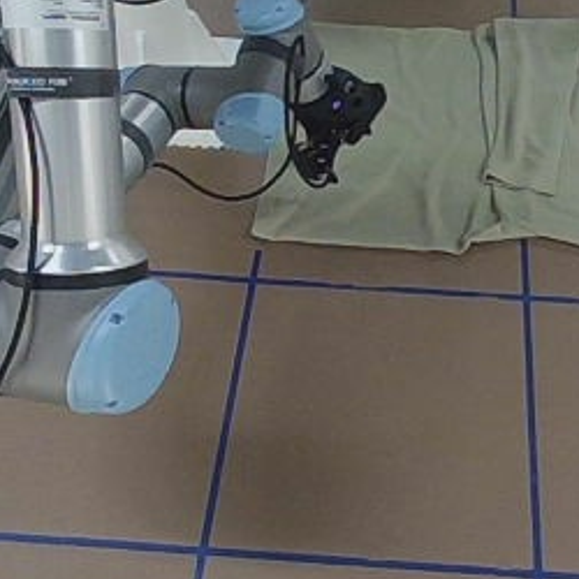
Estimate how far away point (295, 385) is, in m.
1.15
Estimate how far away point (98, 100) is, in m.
0.67
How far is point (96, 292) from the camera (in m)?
0.69
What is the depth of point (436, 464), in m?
1.08
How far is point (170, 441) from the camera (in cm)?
110.2
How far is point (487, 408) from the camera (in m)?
1.13
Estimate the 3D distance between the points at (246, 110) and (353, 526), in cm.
50.7
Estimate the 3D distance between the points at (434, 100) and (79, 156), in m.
0.90
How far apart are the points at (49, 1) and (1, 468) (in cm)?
66.0
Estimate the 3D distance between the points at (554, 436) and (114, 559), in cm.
56.7
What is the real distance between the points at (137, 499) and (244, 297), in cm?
32.5
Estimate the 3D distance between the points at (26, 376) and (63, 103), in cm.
22.4
